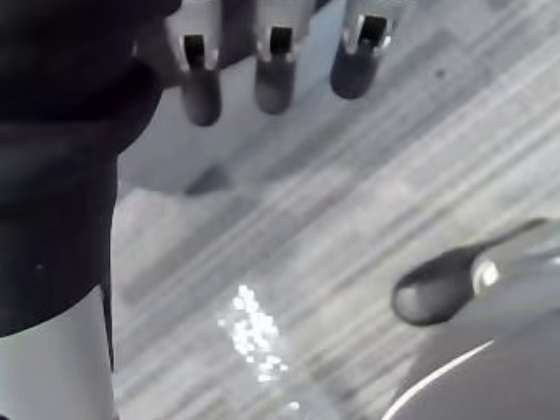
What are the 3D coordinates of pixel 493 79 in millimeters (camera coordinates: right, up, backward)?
(250, 153, -586)

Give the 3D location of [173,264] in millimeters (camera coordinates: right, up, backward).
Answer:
(-145, -73, -677)

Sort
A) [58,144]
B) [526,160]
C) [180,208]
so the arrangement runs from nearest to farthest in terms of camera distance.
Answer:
[58,144] → [526,160] → [180,208]

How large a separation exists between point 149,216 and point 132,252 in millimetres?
56

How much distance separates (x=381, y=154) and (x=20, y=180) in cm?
58.0

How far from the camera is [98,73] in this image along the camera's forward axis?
0.199 feet

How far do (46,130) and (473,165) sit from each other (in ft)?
1.934

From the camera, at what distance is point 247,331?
64.8cm

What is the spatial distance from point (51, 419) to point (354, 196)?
1.807 feet

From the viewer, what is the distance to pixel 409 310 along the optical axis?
0.593 meters

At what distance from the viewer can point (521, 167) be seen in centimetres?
57.8

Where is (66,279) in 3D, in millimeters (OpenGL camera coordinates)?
(-34, -11, -79)

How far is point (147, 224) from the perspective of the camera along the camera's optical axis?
2.263 feet

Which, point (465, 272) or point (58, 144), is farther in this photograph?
point (465, 272)

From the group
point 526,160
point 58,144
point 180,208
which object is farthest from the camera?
point 180,208

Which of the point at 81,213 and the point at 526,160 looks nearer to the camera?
the point at 81,213

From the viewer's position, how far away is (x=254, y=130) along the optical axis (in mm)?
653

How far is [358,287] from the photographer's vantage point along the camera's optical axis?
61.7cm

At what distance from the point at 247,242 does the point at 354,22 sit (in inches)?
20.69

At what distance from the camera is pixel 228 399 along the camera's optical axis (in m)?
0.651

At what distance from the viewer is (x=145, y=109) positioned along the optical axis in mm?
69

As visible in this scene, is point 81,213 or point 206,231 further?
point 206,231
